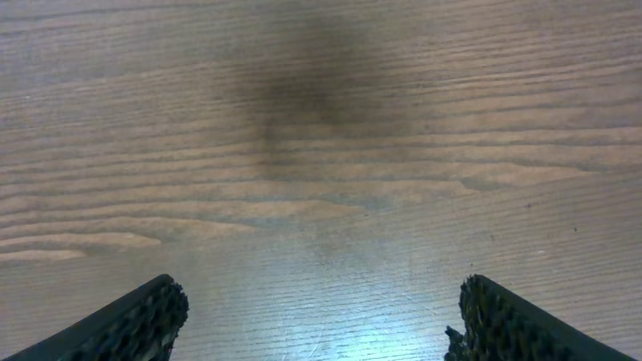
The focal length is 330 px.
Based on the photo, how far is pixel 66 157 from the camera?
10.25 inches

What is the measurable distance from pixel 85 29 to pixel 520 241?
15.49 inches

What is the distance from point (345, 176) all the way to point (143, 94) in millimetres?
178

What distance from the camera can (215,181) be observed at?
25.7 centimetres

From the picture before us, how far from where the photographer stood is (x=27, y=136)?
263 millimetres

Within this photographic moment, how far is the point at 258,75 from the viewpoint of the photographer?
266 mm

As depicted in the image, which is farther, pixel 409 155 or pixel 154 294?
pixel 409 155

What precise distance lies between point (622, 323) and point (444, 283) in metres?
0.135

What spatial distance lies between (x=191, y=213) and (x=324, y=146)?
4.60 inches

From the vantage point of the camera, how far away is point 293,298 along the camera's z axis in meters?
0.247

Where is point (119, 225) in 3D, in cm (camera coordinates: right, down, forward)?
(-16.0, 3.5, 25.4)

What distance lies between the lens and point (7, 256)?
25.3 centimetres

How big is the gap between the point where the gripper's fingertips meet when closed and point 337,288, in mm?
160

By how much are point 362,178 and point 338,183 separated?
0.019 metres

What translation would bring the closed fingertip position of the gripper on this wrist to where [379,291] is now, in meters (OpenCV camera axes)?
(0.044, 0.050, 0.152)

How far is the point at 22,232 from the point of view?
0.835 ft

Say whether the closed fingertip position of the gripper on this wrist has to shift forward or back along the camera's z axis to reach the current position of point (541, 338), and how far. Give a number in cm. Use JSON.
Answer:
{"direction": "back", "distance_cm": 3.2}

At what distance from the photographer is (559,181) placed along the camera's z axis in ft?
0.833

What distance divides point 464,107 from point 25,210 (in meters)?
0.360

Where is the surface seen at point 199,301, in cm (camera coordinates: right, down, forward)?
(-9.5, 9.2, 24.8)

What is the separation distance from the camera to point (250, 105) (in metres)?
0.263

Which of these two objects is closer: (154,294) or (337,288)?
(154,294)

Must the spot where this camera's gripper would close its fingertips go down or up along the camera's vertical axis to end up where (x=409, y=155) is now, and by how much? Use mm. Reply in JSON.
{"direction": "up", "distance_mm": 54}

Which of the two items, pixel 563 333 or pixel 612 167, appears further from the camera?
pixel 612 167

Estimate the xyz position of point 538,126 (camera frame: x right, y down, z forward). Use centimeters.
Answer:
(17.2, -4.3, 25.8)
